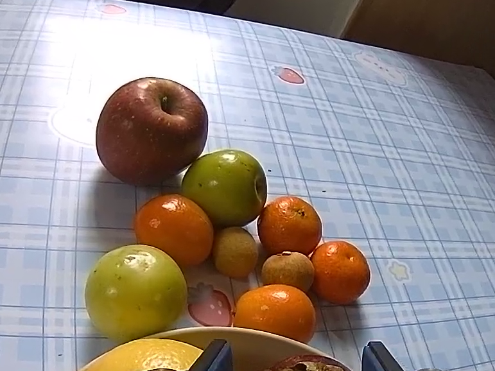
The real width of the large orange seen at (339, 264) is roughly thirty-two millimetres.
In reality, the green apple seen at (225, 183) is forty-seven millimetres wide.
From the viewpoint of this photo, the red apple seen at (150, 131) is two hundred forty-one millimetres away.
The 3D distance between the large orange seen at (339, 264) and the green apple seen at (225, 183) comes to seventy-seven millimetres.
The large orange seen at (339, 264) lies at roughly two hundred sixty-eight millimetres from the camera.
